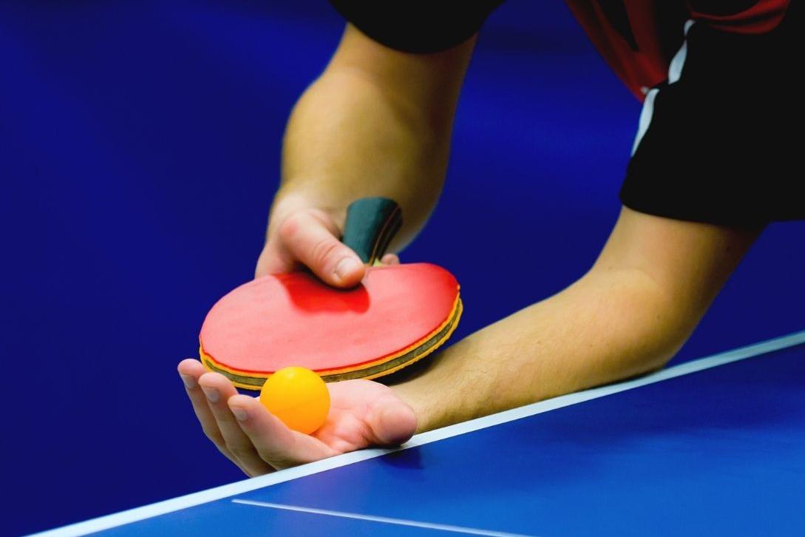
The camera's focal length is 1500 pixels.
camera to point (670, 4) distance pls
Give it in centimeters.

111.9 centimeters

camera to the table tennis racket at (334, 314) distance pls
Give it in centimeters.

93.8 centimeters

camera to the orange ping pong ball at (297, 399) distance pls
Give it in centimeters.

81.0 centimeters

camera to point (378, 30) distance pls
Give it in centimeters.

118.3 centimeters

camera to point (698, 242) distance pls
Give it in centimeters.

100.7 centimeters

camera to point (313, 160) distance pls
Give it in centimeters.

113.8 centimeters

